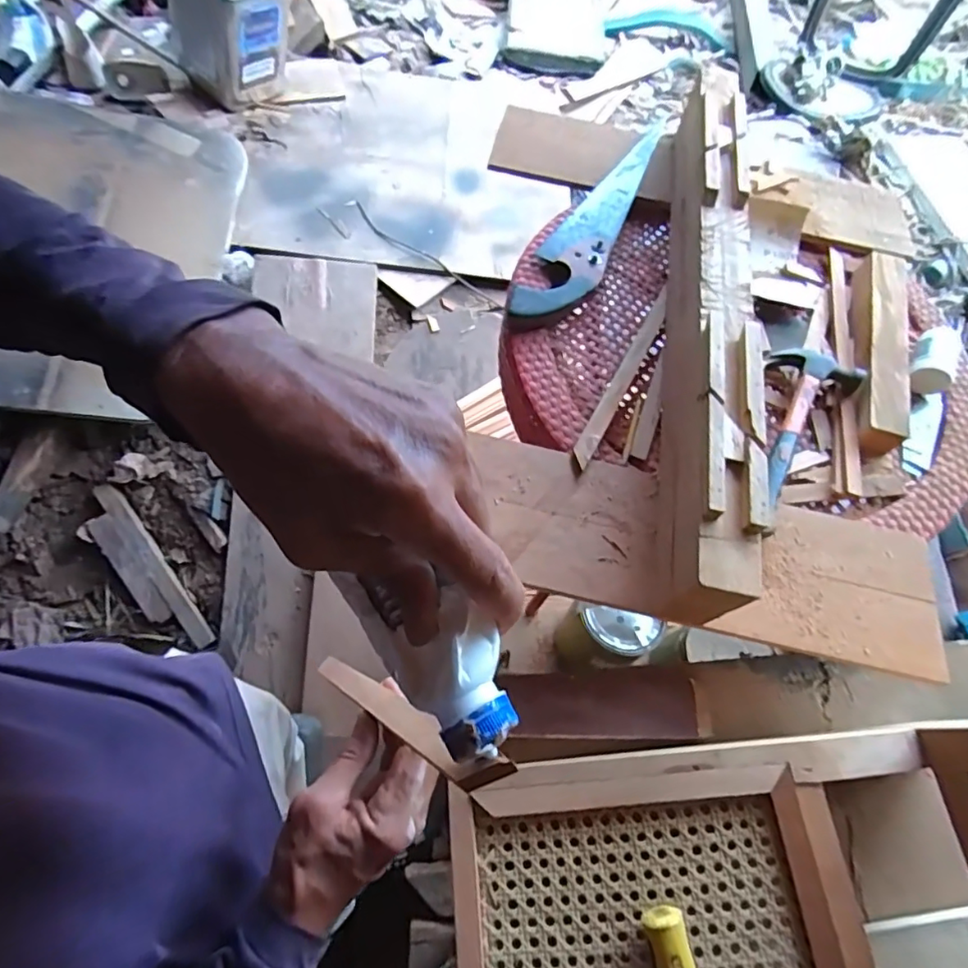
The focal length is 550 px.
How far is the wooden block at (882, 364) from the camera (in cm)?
67.8
